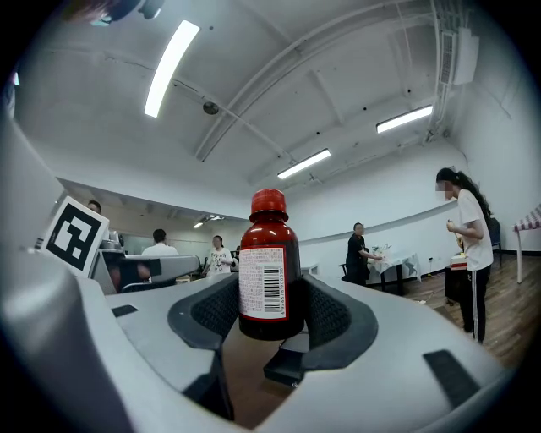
point 296,154/point 207,153 closer to camera - Point 207,153.
point 229,128/point 286,178 closer to camera - Point 229,128.
point 345,200/point 316,108 closer to camera - Point 316,108.
